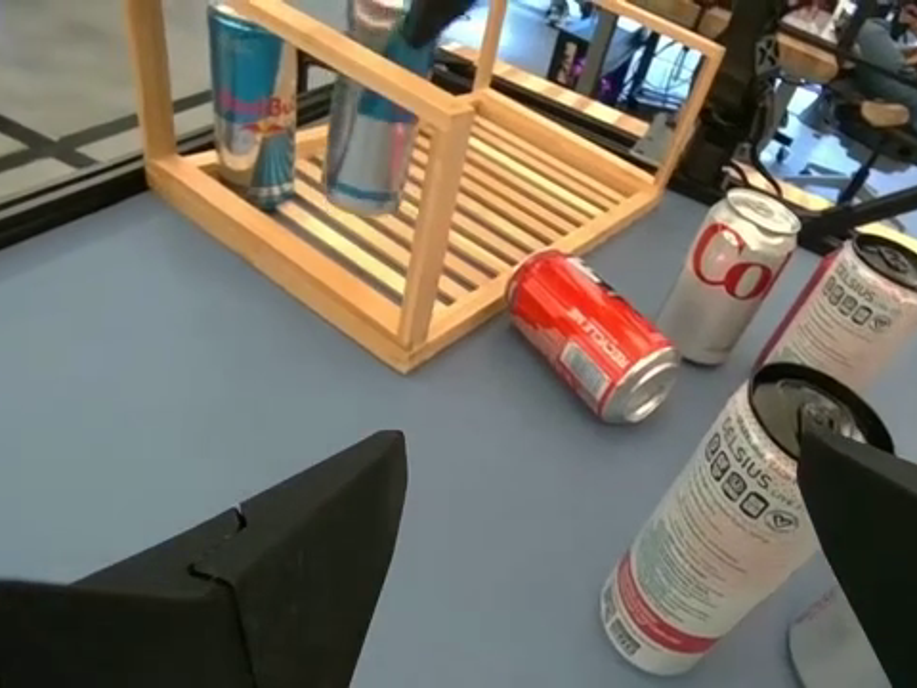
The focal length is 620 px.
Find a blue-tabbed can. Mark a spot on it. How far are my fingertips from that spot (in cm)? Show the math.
Where the fingertips would meet: at (603, 458), depth ≈ 11.0 cm
Blue-tabbed can: at (255, 67), depth ≈ 37.0 cm
Ahead = object depth - fingertip depth = 37.0 - 11.0 = 26.0 cm
Right of the fingertips ≈ -18.6 cm
Down from the fingertips ≈ -18.9 cm
Straight-line distance = √(ahead² + right² + down²) = √(26.0² + (-18.6)² + (-18.9)²) = 37.1 cm
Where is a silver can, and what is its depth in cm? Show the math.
Location: (738, 257)
Opposite edges: (687, 357), (767, 196)
Size in pixels = √((767 - 687)² + (357 - 196)²) = 180 px
Real size ≈ 12.5 cm
Distance = focal length · real size / size in pixels = 620 · 12.5 / 180 = 43.1 cm
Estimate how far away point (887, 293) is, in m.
0.321
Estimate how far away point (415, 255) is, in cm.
32.2
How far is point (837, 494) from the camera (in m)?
0.094
